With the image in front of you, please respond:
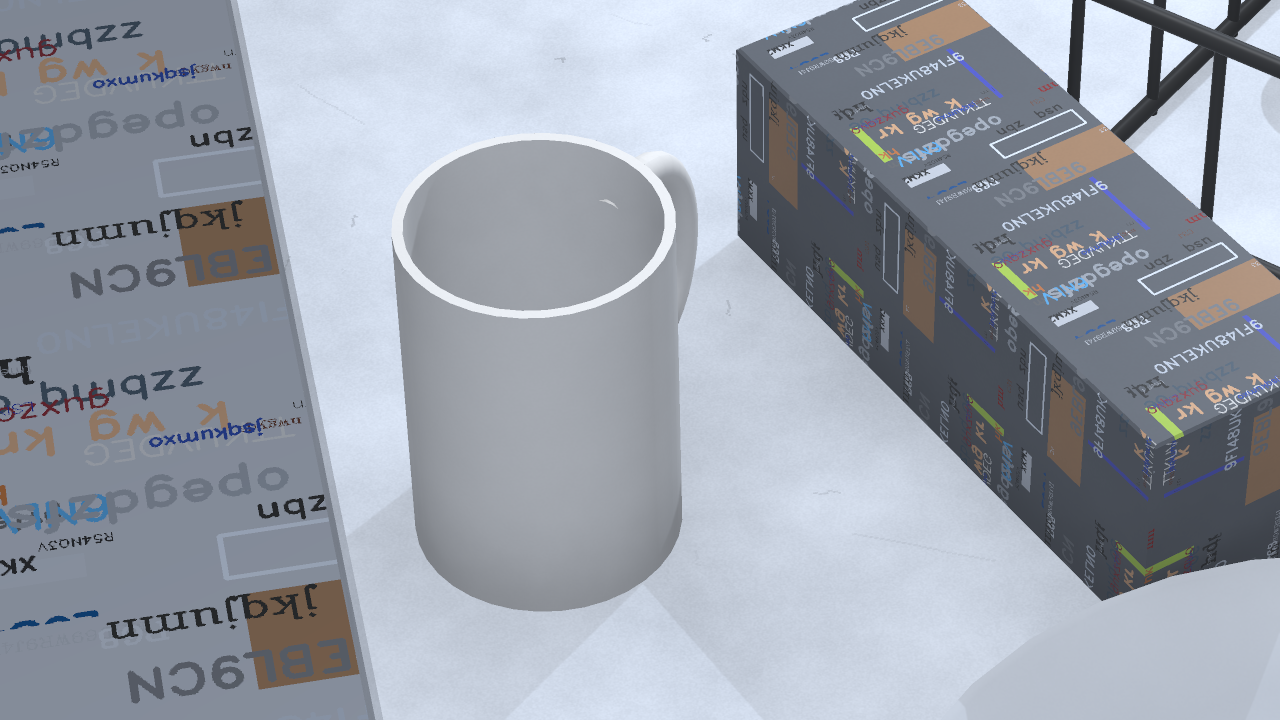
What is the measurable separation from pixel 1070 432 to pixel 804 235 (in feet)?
0.44

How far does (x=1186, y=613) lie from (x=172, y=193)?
1.41 meters

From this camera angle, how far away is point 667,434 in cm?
115.7

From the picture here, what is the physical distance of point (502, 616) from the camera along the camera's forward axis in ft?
3.84

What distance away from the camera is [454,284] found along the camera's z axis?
117.5 cm

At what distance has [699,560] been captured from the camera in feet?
3.89

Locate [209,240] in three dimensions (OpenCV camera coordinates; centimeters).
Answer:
(-25.0, -6.9, 244.0)

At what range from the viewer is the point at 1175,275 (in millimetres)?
1159

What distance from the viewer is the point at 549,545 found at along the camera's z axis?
3.788 feet

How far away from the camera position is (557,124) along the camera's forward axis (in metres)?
1.33

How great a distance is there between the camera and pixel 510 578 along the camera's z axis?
1.17m

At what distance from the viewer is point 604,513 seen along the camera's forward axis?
1.15m

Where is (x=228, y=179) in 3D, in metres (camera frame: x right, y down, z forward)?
(-0.243, -0.107, 2.480)

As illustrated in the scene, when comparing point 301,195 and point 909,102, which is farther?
point 301,195

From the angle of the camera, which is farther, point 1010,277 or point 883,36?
point 883,36

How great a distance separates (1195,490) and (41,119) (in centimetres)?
149.6

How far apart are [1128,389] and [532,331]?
162 millimetres

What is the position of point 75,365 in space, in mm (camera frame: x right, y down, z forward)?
(-317, 3, 2363)

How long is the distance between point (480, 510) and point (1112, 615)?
174 millimetres

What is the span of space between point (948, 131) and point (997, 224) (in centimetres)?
4.3
